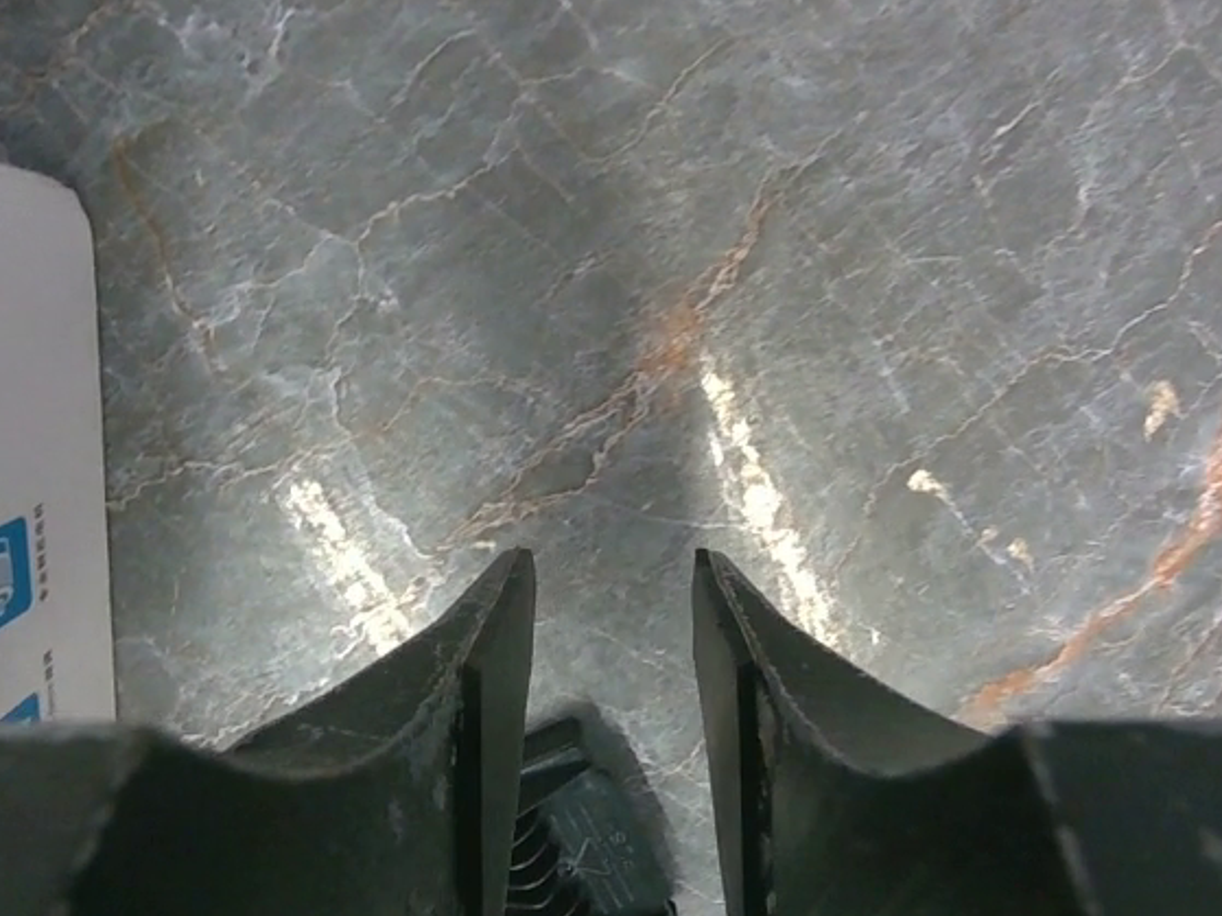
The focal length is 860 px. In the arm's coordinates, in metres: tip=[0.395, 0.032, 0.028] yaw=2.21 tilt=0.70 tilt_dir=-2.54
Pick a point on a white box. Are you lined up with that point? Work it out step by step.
White box: at (20, 558)
Where the gripper would land if lowered straight down: (613, 545)
Gap right in the image ≈ -0.093 m
Gap up in the image ≈ 0.008 m
Image right, in the arm's axes = (cos(yaw), sin(yaw)) = (cos(2.21), sin(2.21)) = (-0.597, 0.803)
Image up, in the arm's axes = (-sin(yaw), cos(yaw)) = (-0.803, -0.597)
Move = gap right × image right + gap up × image up = -0.093 × (-0.597, 0.803) + 0.008 × (-0.803, -0.597) = (0.049, -0.079) m
Target = tip + move = (0.395, 0.032) + (0.049, -0.079) = (0.444, -0.047) m
Length of the move = √(0.049² + (-0.079)²) = 0.093 m
Lined up (within 0.02 m)? 0.093 ≥ 0.02, so no
